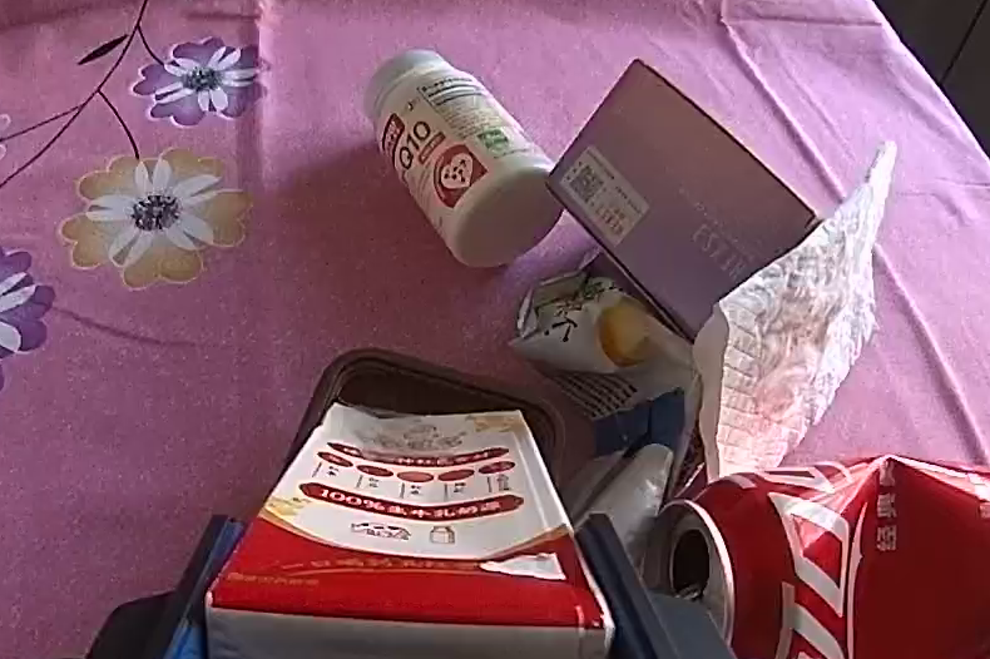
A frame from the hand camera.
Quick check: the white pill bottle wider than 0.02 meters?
yes

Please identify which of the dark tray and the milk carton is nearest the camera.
the milk carton

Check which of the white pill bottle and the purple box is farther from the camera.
the white pill bottle

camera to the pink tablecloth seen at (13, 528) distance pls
0.204 meters

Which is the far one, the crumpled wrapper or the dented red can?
the crumpled wrapper

